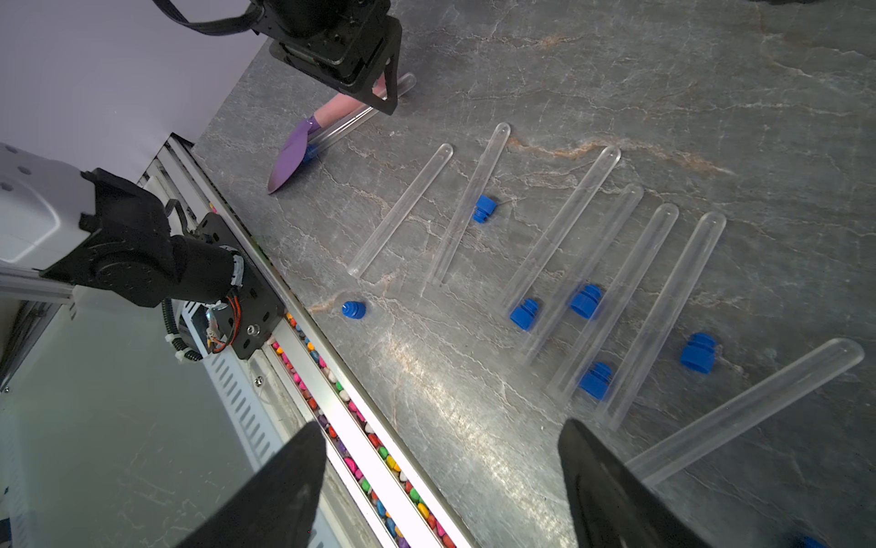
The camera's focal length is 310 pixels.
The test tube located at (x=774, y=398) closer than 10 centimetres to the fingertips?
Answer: no
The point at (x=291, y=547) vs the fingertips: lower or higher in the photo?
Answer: lower
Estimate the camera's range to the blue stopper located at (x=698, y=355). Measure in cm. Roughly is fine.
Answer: 19
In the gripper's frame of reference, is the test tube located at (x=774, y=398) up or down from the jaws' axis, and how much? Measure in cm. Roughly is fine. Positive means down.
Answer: 6
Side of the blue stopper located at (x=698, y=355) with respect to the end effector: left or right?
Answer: right
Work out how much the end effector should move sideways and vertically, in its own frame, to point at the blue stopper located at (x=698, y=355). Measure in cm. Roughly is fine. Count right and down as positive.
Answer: [16, 4]
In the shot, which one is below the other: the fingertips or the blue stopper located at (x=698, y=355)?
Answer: the fingertips
